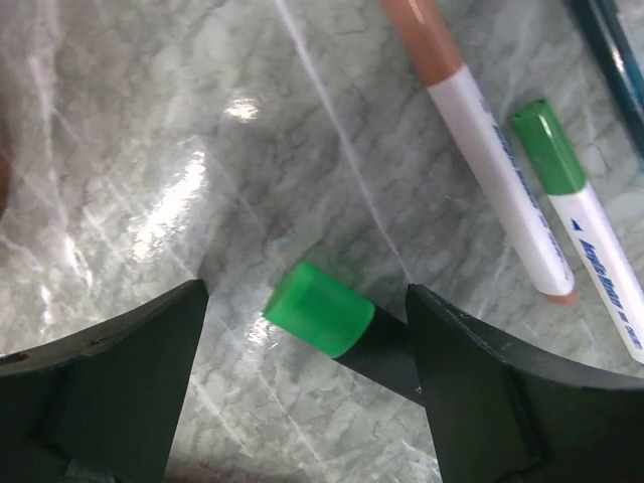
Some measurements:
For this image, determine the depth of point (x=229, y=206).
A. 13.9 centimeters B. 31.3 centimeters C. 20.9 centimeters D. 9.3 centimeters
A. 13.9 centimeters

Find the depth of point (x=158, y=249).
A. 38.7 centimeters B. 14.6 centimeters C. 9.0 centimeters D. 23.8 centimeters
B. 14.6 centimeters

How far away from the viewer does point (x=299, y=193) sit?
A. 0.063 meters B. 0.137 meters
B. 0.137 meters

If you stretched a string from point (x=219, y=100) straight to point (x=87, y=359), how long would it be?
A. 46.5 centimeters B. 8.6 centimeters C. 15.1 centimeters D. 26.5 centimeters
B. 8.6 centimeters

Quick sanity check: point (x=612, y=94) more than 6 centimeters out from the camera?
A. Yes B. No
A. Yes

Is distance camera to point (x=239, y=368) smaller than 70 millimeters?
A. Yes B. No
B. No

